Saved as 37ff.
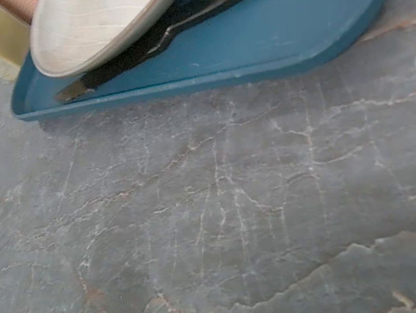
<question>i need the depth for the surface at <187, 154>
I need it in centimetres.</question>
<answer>18.9 cm, roughly.</answer>
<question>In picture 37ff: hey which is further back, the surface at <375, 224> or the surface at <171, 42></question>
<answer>The surface at <171, 42> is more distant.</answer>
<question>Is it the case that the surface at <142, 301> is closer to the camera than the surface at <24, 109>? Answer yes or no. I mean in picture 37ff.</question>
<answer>Yes</answer>
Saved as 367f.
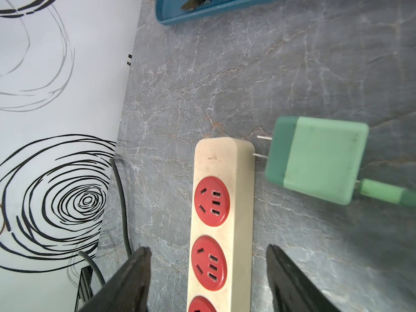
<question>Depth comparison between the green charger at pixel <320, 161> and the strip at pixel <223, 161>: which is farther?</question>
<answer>The strip is farther.</answer>
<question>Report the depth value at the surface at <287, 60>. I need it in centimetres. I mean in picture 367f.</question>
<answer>Looks like 13.5 cm.</answer>
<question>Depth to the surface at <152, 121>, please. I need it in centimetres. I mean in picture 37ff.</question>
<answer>Depth: 21.8 cm.</answer>
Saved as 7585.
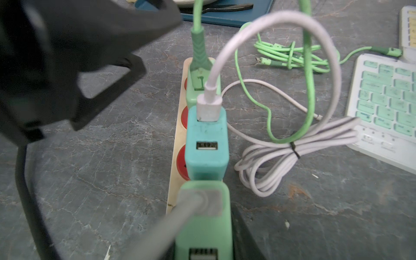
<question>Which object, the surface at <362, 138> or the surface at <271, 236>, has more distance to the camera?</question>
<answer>the surface at <362, 138></answer>
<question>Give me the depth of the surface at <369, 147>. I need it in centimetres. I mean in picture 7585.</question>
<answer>The surface at <369, 147> sits about 14.5 cm away.</answer>
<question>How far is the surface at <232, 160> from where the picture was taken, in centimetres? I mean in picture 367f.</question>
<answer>Depth: 12.9 cm.</answer>
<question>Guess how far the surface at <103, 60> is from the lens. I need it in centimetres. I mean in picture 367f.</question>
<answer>Estimated at 37.1 cm.</answer>
